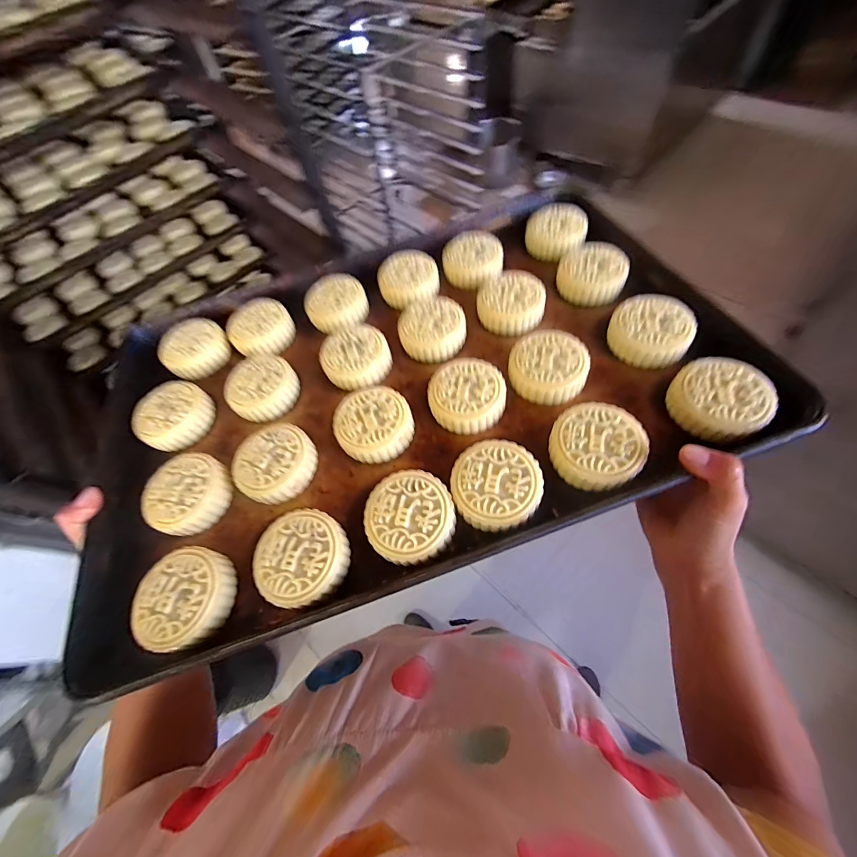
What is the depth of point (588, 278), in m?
0.391
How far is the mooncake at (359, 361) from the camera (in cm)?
39.2
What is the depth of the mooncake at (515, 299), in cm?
40.0
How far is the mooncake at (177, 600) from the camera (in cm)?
28.5
